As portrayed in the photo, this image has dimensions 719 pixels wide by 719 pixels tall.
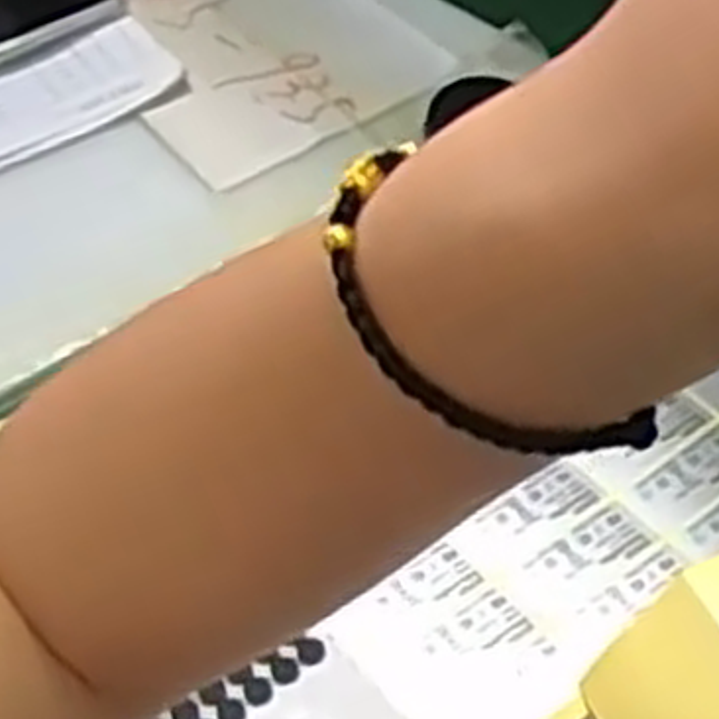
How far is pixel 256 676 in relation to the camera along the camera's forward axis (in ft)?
1.719

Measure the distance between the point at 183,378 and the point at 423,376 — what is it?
2.86 inches

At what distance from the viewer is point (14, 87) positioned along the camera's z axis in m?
0.799

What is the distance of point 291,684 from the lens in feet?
1.732

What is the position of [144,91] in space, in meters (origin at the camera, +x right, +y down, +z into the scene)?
(-0.106, -0.133, 0.757)

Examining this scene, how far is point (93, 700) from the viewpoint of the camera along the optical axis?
0.323 metres

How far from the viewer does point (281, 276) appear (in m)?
0.247

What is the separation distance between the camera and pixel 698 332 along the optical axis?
197mm

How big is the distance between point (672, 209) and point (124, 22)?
688mm

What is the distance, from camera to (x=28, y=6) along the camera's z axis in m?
0.821

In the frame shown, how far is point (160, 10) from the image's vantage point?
2.687 feet

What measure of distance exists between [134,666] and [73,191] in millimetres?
472

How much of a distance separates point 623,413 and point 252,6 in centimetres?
64.2

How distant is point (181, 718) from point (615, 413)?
33.4 centimetres

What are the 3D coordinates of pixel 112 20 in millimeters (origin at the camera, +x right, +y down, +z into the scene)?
(-131, -181, 813)

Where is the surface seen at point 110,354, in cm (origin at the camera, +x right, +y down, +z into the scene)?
(-4.8, -0.1, 29.7)

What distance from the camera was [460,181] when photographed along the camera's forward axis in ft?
0.644
